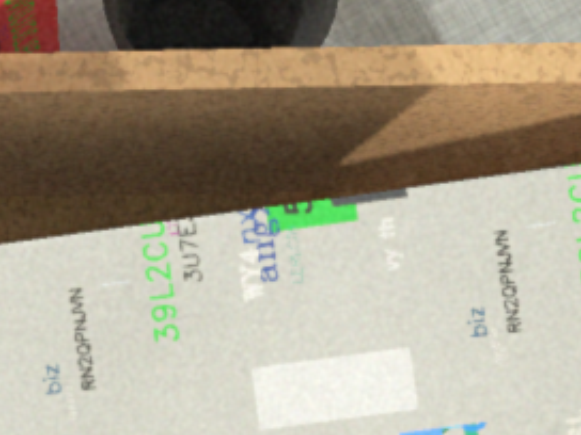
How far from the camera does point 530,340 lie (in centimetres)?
24.8

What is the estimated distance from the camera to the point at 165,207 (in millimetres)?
447

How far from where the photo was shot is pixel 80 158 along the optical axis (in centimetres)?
36.7

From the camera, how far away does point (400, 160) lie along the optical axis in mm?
394

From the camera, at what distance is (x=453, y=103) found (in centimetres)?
31.2

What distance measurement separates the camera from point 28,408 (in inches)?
9.16
